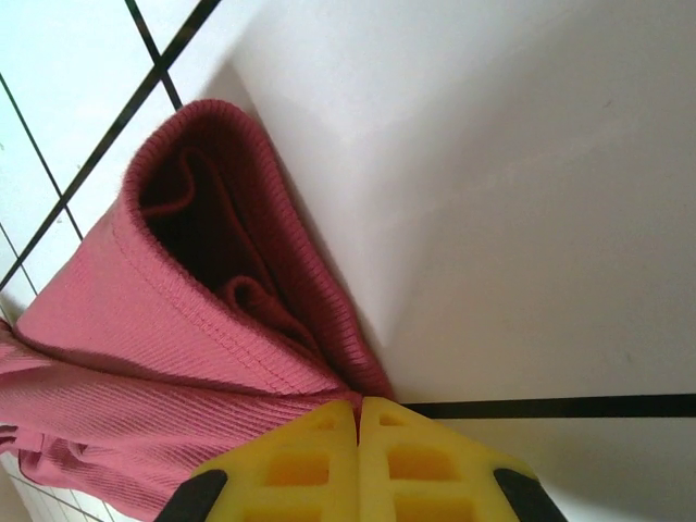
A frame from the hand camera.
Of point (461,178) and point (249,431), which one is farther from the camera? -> Point (249,431) is deeper.
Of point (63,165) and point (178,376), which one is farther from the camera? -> Point (63,165) is deeper.
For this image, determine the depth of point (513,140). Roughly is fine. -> Estimated at 65 mm.
